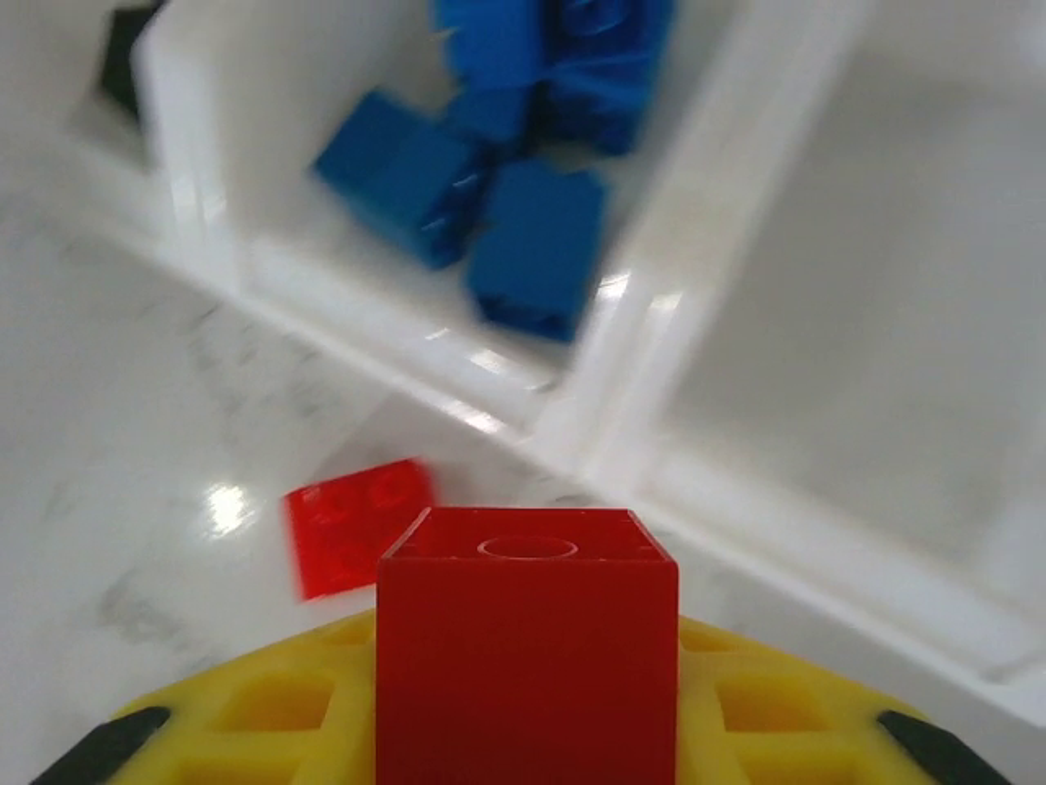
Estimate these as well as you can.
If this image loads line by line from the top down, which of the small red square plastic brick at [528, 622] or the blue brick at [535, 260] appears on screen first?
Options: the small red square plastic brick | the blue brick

the blue brick

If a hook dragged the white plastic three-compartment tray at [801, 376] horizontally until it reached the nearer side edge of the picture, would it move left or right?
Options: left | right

right

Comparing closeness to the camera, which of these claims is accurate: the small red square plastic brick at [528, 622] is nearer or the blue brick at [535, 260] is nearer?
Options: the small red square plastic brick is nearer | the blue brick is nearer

the small red square plastic brick is nearer

